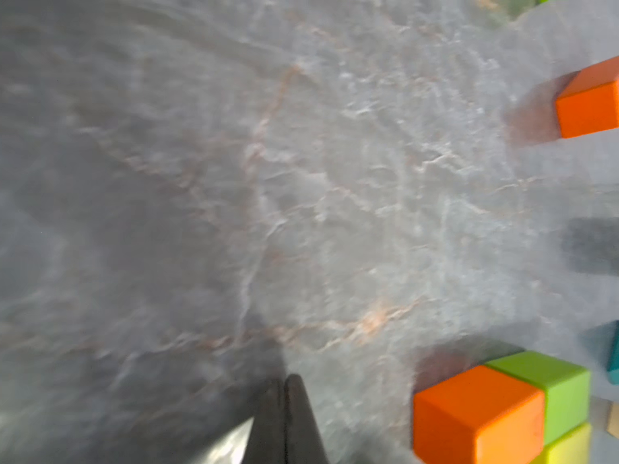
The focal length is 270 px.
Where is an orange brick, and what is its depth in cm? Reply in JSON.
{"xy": [477, 429], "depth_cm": 10.9}
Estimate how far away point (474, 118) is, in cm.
15.1
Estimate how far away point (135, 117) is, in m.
0.076
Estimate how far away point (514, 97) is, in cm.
17.0
